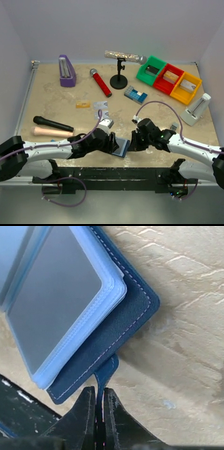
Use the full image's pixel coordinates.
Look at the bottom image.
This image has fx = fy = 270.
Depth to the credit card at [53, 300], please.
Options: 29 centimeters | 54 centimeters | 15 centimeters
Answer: 15 centimeters
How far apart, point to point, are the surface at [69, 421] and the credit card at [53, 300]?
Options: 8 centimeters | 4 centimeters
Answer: 8 centimeters
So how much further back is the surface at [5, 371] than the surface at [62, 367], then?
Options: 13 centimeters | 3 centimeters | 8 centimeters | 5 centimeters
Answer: 8 centimeters
